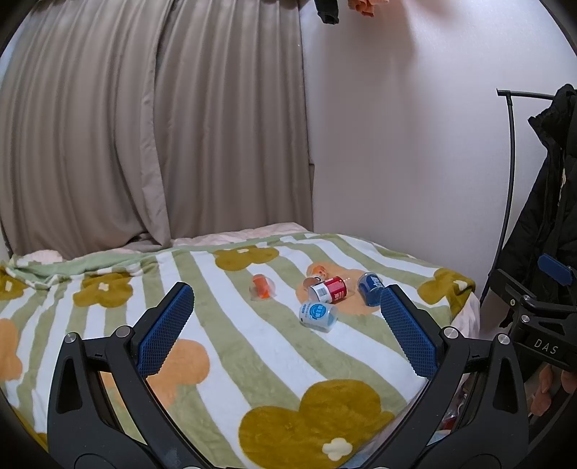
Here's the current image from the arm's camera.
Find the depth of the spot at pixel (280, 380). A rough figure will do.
309 mm
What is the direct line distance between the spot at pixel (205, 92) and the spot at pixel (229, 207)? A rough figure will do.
682 mm
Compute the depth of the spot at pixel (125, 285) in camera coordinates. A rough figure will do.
571 mm
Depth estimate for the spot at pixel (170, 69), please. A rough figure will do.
832 mm
